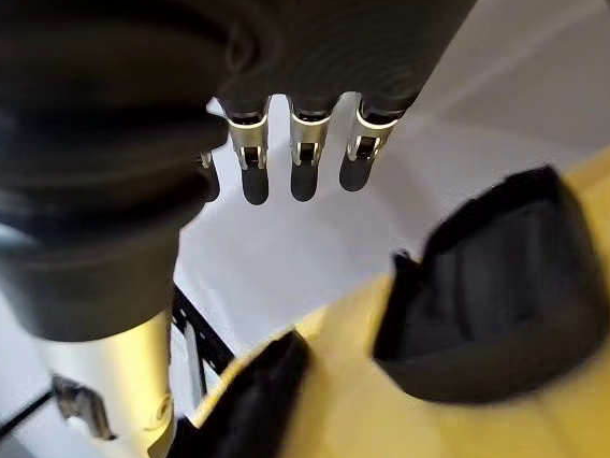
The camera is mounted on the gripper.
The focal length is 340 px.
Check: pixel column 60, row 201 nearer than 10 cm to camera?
Yep
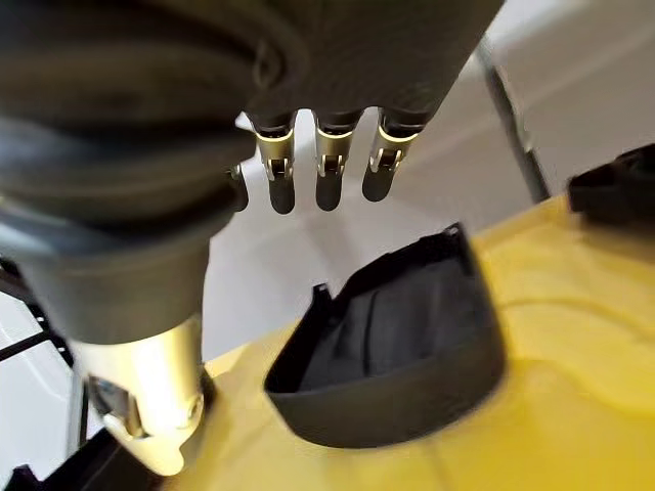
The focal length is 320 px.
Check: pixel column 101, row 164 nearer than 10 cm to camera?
Yep
